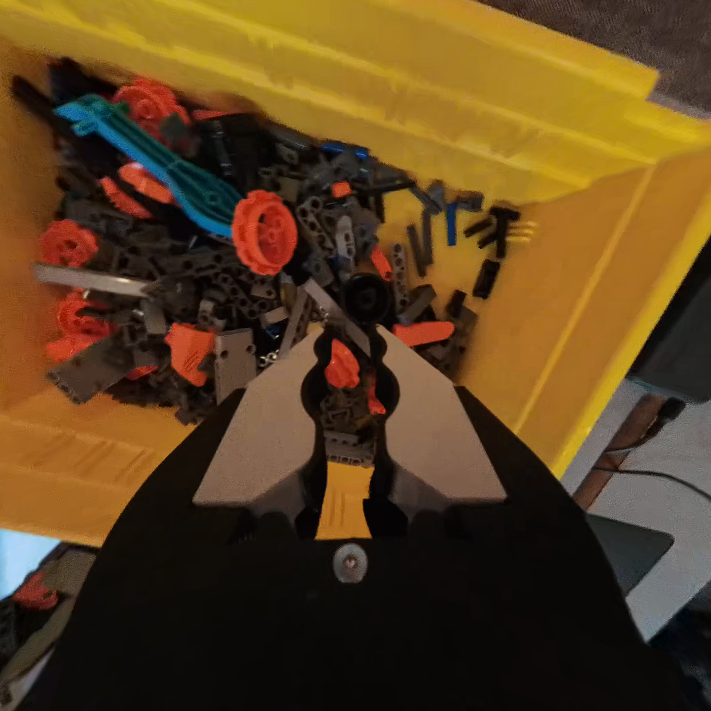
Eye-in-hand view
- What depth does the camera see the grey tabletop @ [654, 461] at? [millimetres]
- 241 millimetres
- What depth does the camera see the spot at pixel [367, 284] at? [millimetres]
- 177 millimetres
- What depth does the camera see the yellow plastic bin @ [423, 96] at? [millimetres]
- 102 millimetres
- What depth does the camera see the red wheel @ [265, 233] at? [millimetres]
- 149 millimetres
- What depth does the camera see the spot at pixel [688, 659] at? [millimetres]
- 1412 millimetres
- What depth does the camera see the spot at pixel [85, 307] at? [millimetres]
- 176 millimetres
